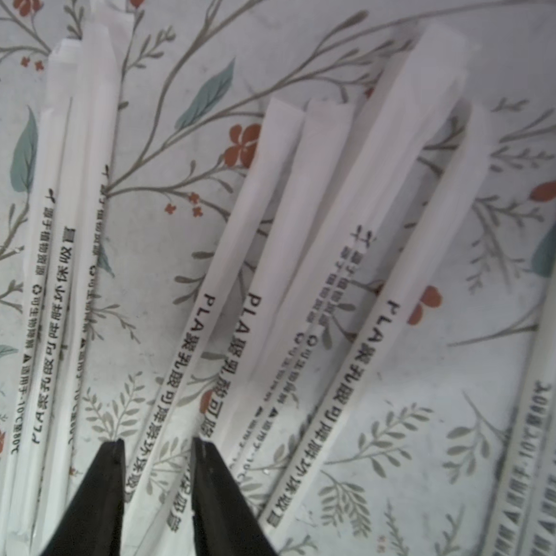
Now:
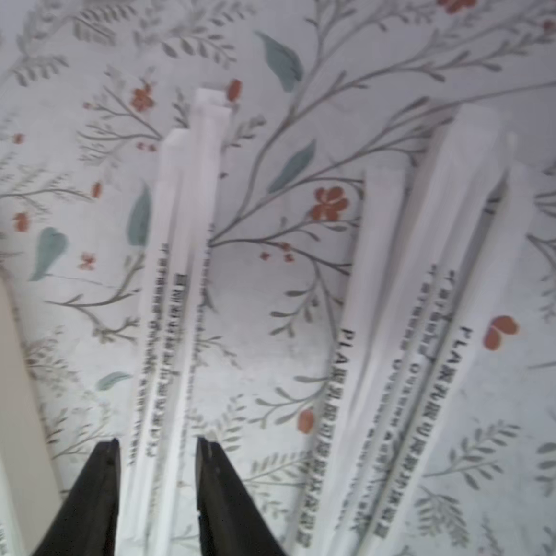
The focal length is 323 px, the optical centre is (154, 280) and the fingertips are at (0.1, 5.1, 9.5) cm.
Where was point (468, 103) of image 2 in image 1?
[421, 23]
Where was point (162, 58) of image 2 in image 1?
out of view
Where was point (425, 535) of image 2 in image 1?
[327, 524]
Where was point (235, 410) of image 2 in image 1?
[132, 390]
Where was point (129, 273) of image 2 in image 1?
[13, 227]
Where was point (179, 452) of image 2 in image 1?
[68, 437]
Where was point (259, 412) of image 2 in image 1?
[159, 392]
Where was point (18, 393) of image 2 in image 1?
out of view
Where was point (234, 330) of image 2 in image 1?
[134, 297]
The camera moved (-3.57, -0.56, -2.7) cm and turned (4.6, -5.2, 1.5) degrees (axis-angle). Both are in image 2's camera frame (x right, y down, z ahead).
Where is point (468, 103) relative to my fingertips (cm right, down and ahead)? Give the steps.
Match in image 1: (421, 23)
Lens distortion: small
Without the rotation = (421, 23) rotated by (-4.6, 5.2, -1.5) degrees = (449, 37)
Disparity in y = 37 - 103 = -66 px
Pixels from centre = 37 - 280 = -243 px
Depth = (focal length * move down - pixels from centre * move ahead) / disparity = (323 * (-0.56) - (-243) * (-2.7)) / (-66) = (-180.88 - 656.1) / (-66) = -836.98 / (-66) = 12.7 cm
Right of the camera: about 12.4 cm
Down from the camera: about -6.5 cm
Offset = (right, down, depth) - fingertips = (12.4, -6.5, 12.7) - (0.1, 5.1, 9.5) = (12.3, -11.6, 3.2) cm
Between the fingers? no
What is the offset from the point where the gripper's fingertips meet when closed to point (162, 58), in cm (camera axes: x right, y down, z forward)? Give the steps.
Match in image 1: out of view, so can't triangulate
Depth by eye: about 16.8 cm
Right of the camera: about 0.4 cm
Down from the camera: about -10.8 cm
Offset = (right, down, depth) - fingertips = (0.4, -10.8, 16.8) - (0.1, 5.1, 9.5) = (0.3, -15.9, 7.3) cm
Between the fingers? no
